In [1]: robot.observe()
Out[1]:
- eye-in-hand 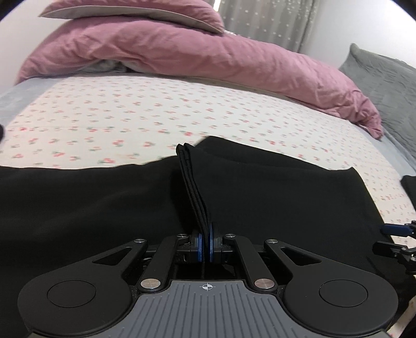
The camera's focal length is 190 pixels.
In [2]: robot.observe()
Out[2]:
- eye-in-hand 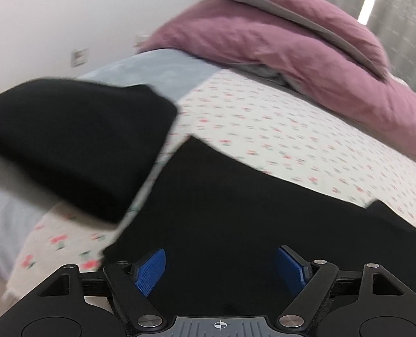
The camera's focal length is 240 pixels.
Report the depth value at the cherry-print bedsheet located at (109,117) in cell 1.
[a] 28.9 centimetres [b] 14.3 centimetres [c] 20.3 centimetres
[a]
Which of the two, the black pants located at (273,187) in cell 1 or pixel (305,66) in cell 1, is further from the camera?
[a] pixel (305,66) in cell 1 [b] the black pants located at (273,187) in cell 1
[a]
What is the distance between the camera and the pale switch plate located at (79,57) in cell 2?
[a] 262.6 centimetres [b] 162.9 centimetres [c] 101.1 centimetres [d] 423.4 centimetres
[c]
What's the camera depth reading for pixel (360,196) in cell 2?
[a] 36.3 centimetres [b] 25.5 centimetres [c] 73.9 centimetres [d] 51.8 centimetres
[a]
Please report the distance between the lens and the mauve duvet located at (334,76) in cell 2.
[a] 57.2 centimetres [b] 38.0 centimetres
[a]
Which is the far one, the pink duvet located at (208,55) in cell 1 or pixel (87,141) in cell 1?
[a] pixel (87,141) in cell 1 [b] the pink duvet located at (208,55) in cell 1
[b]
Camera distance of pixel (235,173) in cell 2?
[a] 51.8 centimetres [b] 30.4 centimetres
[b]
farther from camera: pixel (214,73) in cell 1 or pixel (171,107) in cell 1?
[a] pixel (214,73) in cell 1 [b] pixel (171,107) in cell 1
[a]
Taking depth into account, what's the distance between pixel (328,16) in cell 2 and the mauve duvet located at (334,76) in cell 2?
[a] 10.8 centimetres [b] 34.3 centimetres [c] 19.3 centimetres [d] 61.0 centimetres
[c]
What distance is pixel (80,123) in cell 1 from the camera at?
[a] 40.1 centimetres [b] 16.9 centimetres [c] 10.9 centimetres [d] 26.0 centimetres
[d]
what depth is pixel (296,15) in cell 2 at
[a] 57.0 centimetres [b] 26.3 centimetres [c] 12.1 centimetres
[a]
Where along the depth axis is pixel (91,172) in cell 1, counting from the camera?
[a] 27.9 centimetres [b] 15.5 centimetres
[b]
